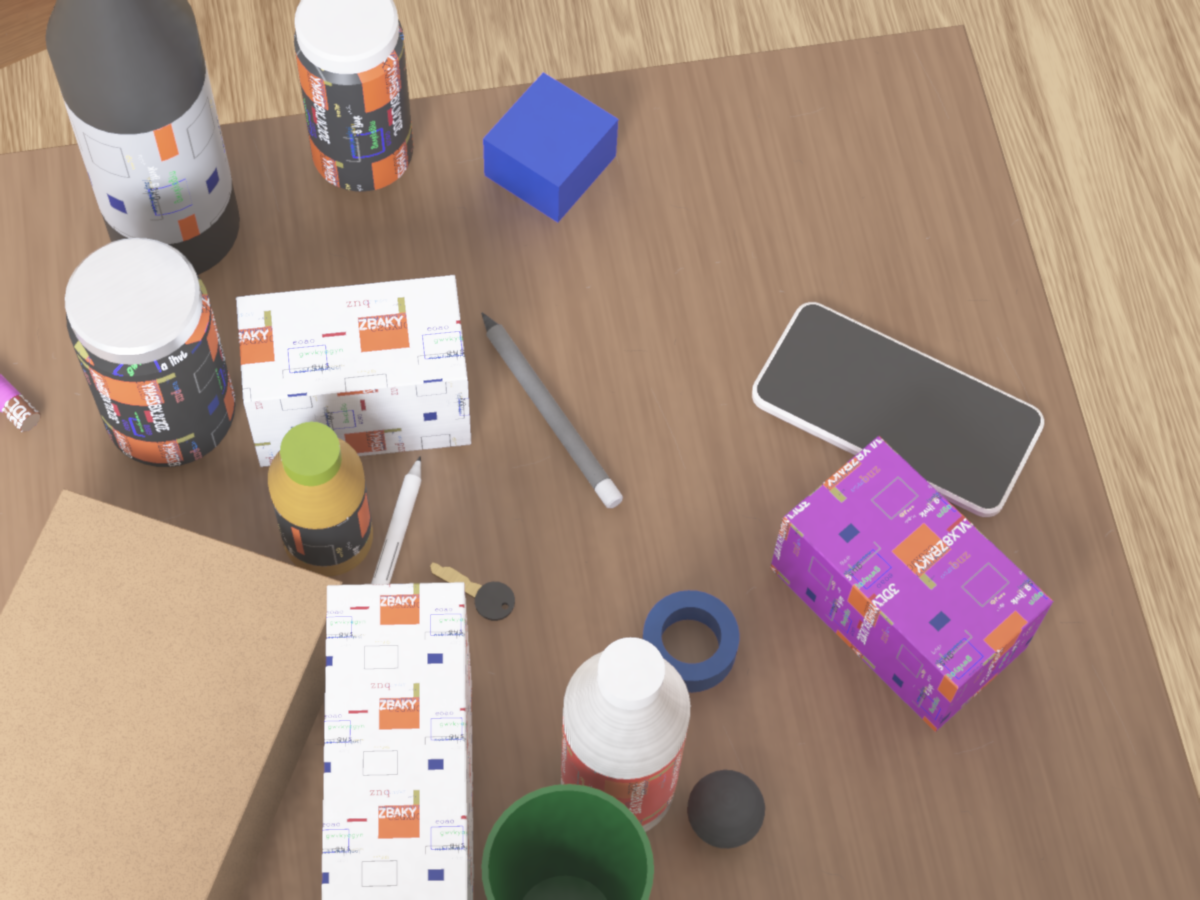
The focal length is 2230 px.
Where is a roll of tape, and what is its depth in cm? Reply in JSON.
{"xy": [706, 615], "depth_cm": 118.7}
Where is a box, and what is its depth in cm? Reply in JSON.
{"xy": [357, 365], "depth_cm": 116.9}
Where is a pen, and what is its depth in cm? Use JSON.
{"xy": [552, 413], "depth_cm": 123.9}
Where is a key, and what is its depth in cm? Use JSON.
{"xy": [482, 594], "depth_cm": 119.9}
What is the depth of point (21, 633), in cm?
110.9
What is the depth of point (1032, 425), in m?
1.246
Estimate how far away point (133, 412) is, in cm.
116.3
